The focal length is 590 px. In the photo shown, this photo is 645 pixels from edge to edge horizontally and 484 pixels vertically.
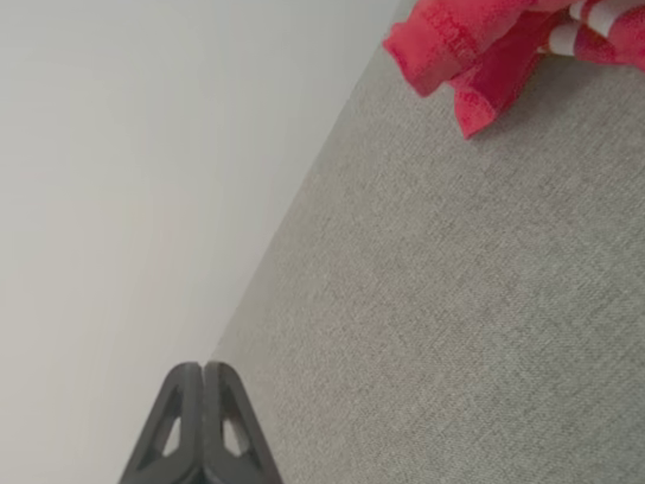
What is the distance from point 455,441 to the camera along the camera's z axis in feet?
0.641

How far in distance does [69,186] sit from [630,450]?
55.6 centimetres

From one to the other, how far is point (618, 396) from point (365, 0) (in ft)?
1.691

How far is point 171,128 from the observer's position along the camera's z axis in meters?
0.595

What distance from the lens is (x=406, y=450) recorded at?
0.214 meters

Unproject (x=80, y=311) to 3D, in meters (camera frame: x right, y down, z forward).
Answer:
(-0.268, 0.074, 0.612)

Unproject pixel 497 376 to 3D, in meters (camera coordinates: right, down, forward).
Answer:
(0.053, 0.042, 0.192)

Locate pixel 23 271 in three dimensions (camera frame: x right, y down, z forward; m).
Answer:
(-0.318, 0.027, 0.580)

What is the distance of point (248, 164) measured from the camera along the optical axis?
63.9 cm

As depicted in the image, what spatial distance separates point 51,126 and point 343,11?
0.300 meters

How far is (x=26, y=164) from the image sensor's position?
0.560 meters

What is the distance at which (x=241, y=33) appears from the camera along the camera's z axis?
580 mm

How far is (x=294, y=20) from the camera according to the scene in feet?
1.933

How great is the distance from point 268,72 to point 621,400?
19.98 inches

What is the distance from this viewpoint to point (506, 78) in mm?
239

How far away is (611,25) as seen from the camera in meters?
0.203

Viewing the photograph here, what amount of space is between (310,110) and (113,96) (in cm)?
20.0

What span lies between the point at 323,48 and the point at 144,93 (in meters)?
0.179
